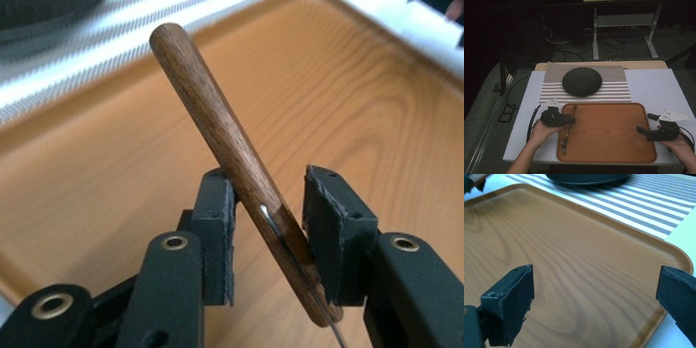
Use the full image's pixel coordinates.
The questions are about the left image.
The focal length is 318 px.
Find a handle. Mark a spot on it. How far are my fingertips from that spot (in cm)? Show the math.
Where the fingertips would meet: pixel (270, 190), depth ≈ 11.2 cm
Handle: pixel (224, 135), depth ≈ 8.8 cm
Ahead = object depth − fingertip depth = 8.8 − 11.2 = -2.4 cm
Right of the fingertips ≈ -1.5 cm
Down from the fingertips ≈ -1.7 cm
Total distance = √(ahead² + right² + down²) = √((-2.4)² + (-1.5)² + (-1.7)²) = 3.3 cm
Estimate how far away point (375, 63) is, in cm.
30.0
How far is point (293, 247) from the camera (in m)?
0.09
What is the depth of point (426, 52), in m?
0.37
